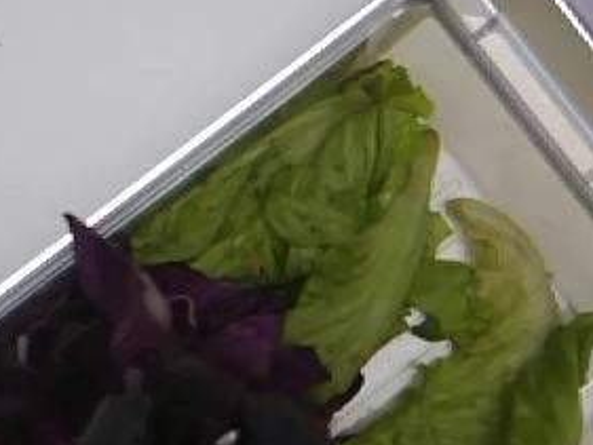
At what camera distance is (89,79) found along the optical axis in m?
0.290

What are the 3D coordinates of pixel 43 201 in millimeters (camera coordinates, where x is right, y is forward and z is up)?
(-72, 287, 6)

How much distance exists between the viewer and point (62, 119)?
0.289 m

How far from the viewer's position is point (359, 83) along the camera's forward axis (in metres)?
0.287

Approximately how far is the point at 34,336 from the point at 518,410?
0.416ft

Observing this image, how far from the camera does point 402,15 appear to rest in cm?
26.6

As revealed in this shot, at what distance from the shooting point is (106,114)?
0.953 feet

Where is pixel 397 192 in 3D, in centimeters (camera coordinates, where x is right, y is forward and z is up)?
(2.7, 28.6, 0.8)

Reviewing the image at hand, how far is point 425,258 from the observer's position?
29.2cm

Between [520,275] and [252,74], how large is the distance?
0.093m

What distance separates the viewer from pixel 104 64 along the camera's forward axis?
29.1cm

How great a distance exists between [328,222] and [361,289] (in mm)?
20

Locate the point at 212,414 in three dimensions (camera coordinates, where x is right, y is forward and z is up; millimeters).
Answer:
(-10, 119, -22)

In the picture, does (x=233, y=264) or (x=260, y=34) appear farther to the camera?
(x=260, y=34)

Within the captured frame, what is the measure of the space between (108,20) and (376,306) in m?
0.111

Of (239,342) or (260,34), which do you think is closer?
(239,342)

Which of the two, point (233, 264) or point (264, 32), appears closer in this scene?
point (233, 264)

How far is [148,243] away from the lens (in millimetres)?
270

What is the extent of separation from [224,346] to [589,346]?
9.5 centimetres

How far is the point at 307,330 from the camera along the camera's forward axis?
0.903 ft

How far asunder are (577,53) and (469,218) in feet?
0.170
